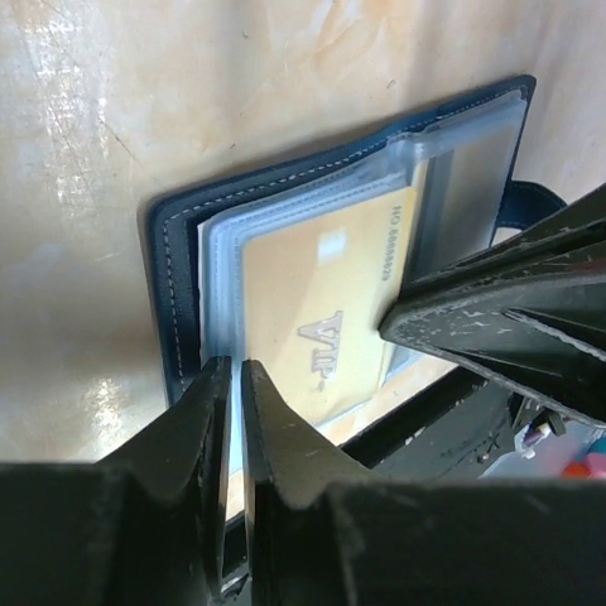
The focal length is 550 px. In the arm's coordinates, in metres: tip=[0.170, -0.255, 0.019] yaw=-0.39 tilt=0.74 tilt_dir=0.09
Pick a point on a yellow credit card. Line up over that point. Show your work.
Yellow credit card: pixel (320, 309)
Where the gripper would land: (211, 358)
Gap right in the picture ~ 0.030 m
Gap up in the picture ~ 0.010 m
Picture right, in the arm's axes = (cos(yaw), sin(yaw)) = (cos(-0.39), sin(-0.39)) = (0.925, -0.380)
Picture up, in the arm's axes = (-sin(yaw), cos(yaw)) = (0.380, 0.925)
Move = gap right * picture right + gap up * picture up = 0.030 * (0.925, -0.380) + 0.010 * (0.380, 0.925) = (0.032, -0.002) m
New position = tip + move = (0.170, -0.255) + (0.032, -0.002) = (0.202, -0.257) m
Distance to move = sqrt(0.032**2 + (-0.002)**2) = 0.032 m
Lined up before the move (within 0.02 m)? 0.032 >= 0.02, so no
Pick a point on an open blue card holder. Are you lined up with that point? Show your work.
Open blue card holder: pixel (174, 253)
Where the gripper would land: (211, 358)
Gap right in the picture ~ -0.014 m
Gap up in the picture ~ 0.039 m
Picture right, in the arm's axes = (cos(yaw), sin(yaw)) = (cos(-0.39), sin(-0.39)) = (0.925, -0.380)
Picture up, in the arm's axes = (-sin(yaw), cos(yaw)) = (0.380, 0.925)
Move = gap right * picture right + gap up * picture up = -0.014 * (0.925, -0.380) + 0.039 * (0.380, 0.925) = (0.002, 0.041) m
New position = tip + move = (0.170, -0.255) + (0.002, 0.041) = (0.172, -0.214) m
Distance to move = sqrt(0.002**2 + 0.041**2) = 0.041 m
Lined up (within 0.02 m)? 0.041 >= 0.02, so no
